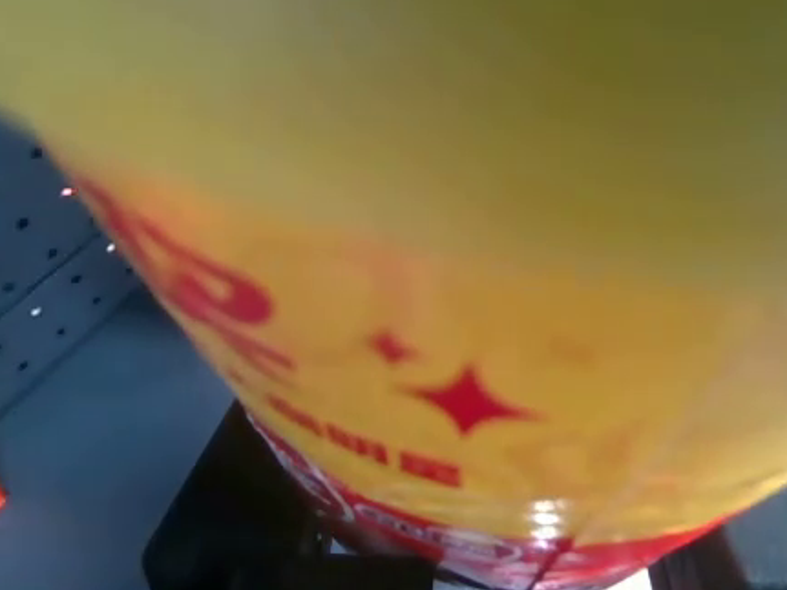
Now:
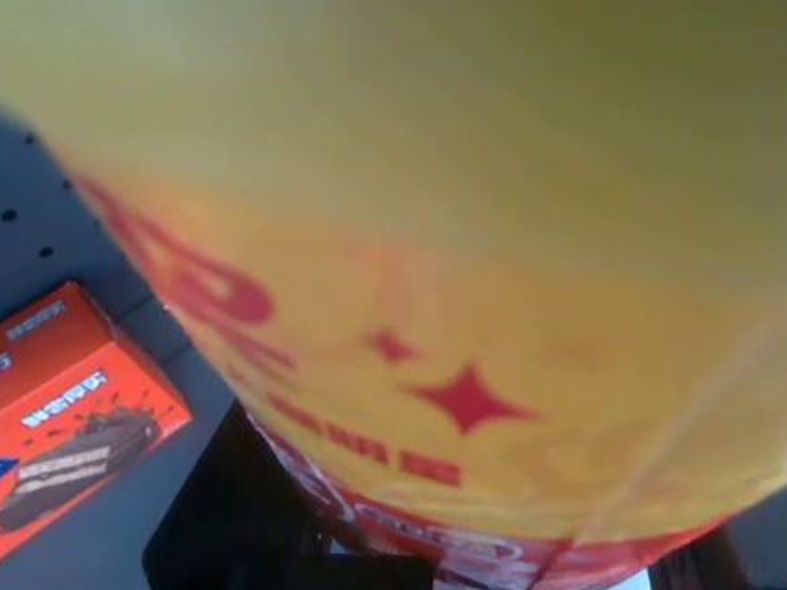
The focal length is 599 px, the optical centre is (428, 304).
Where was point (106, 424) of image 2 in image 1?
out of view
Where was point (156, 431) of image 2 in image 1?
out of view
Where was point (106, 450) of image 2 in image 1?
out of view
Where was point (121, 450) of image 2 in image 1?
out of view
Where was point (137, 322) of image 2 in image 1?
out of view
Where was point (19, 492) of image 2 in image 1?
out of view
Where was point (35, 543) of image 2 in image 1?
out of view
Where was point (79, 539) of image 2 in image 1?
out of view
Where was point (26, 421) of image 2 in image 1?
out of view
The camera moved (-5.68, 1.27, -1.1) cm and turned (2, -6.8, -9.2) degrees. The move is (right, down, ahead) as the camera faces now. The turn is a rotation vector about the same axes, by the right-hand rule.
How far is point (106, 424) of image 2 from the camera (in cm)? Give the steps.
In image 1: out of view, so can't triangulate
Estimated depth ≈ 26.8 cm
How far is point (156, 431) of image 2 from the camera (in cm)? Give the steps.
In image 1: out of view, so can't triangulate
Estimated depth ≈ 30.2 cm
